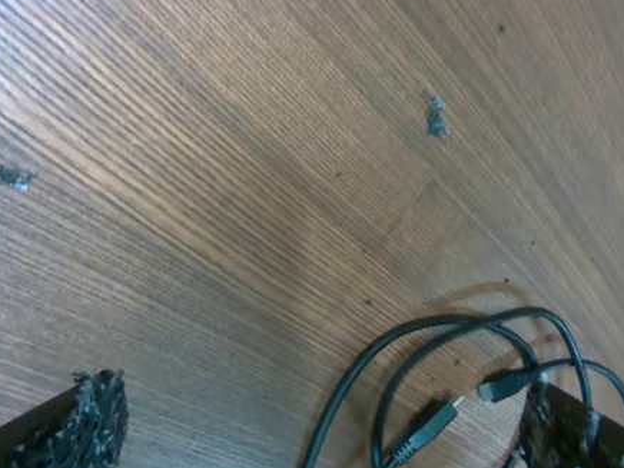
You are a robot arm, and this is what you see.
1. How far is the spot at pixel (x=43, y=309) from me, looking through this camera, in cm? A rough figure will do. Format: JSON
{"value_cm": 16}
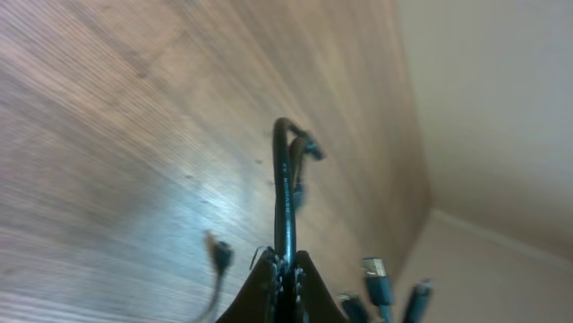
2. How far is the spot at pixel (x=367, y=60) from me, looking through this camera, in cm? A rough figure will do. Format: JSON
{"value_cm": 43}
